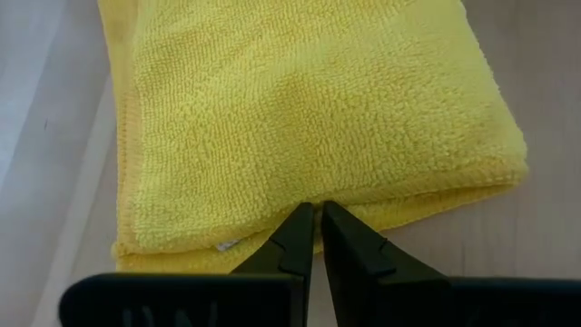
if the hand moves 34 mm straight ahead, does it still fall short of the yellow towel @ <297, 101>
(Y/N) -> N.
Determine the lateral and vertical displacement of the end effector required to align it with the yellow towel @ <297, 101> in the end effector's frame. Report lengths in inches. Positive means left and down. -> +0.3, -1.6
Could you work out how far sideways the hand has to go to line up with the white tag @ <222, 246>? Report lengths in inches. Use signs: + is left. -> +1.4
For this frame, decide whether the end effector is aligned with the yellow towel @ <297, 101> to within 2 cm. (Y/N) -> N.
